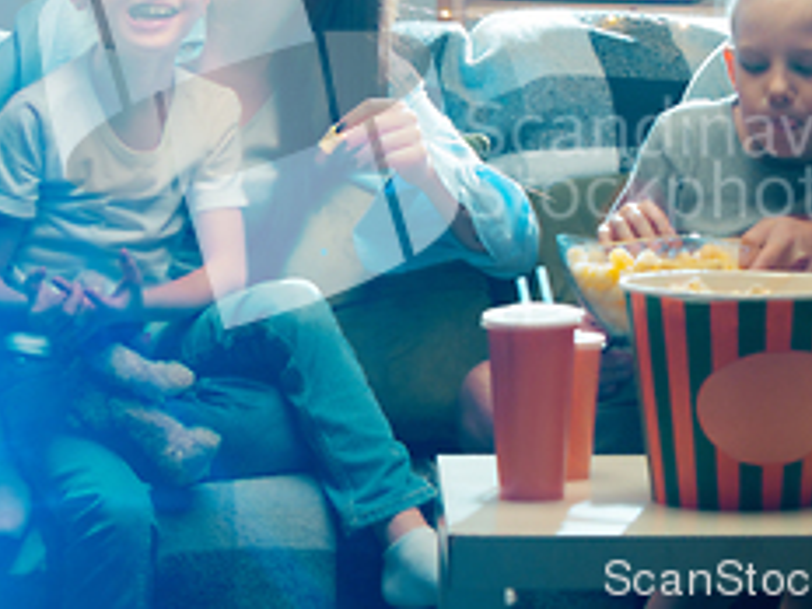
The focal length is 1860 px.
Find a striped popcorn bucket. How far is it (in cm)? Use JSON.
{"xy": [740, 383], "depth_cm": 136.2}
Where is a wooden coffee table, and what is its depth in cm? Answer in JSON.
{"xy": [754, 547], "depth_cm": 134.0}
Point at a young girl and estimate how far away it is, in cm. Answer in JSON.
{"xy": [110, 145], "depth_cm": 200.9}
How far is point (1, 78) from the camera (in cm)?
203.6
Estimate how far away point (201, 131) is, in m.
2.045
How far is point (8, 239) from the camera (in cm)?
193.8
